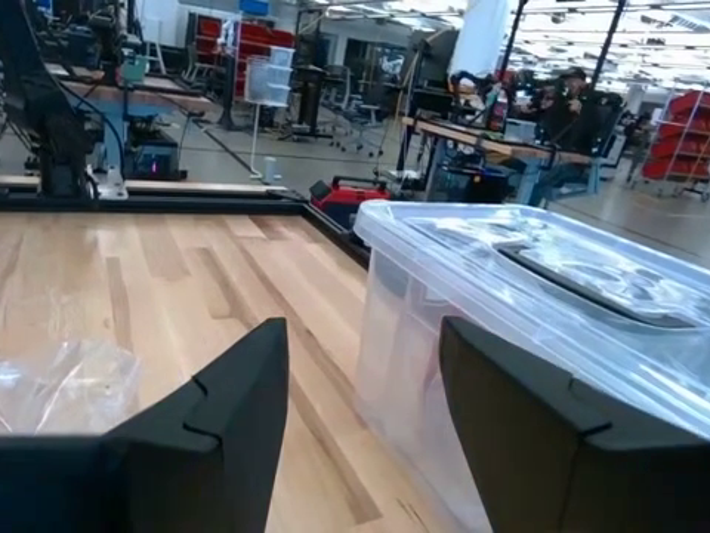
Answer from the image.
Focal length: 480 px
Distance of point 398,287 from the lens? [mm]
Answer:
305 millimeters
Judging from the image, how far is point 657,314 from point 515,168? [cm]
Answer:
334.0 centimeters
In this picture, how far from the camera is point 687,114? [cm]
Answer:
479.8 centimeters
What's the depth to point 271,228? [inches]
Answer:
28.1 inches
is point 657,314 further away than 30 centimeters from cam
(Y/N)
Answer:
N
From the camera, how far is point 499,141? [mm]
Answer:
3156 millimeters
